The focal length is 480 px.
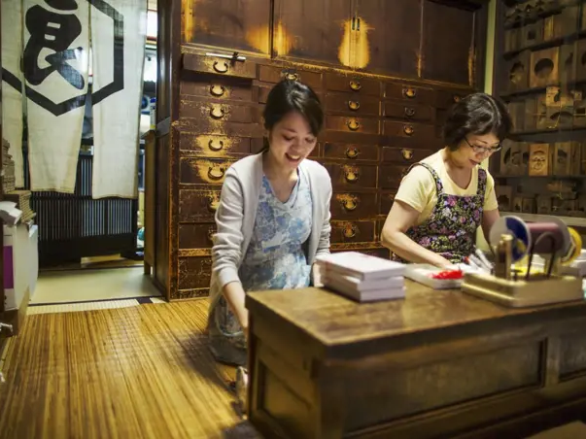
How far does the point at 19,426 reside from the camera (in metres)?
1.32

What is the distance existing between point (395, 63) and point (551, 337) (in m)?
2.67

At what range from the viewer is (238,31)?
285 cm

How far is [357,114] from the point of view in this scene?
10.5 ft

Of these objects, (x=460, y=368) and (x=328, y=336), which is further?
(x=460, y=368)

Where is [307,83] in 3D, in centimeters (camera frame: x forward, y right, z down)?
(304, 9, -87)

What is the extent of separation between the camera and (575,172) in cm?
318

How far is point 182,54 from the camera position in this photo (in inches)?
105

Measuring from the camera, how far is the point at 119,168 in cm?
355

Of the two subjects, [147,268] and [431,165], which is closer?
[431,165]

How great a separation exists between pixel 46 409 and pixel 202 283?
1.43 metres

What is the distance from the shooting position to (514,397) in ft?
3.50

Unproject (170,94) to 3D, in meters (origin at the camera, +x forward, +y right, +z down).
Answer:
(2.71, -0.69, -0.71)

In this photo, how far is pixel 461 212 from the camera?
174 cm

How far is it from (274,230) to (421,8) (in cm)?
257

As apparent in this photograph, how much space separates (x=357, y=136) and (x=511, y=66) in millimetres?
1468

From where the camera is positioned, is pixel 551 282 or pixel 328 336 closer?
pixel 328 336

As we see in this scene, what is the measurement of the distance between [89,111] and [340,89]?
6.21ft

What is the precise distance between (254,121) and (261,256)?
4.67 ft

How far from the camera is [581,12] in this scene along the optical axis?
315 cm

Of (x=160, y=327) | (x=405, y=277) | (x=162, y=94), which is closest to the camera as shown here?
(x=405, y=277)

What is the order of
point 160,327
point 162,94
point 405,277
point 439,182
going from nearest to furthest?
1. point 405,277
2. point 439,182
3. point 160,327
4. point 162,94

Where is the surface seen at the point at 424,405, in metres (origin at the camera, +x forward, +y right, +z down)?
(0.97, 0.26, 0.38)
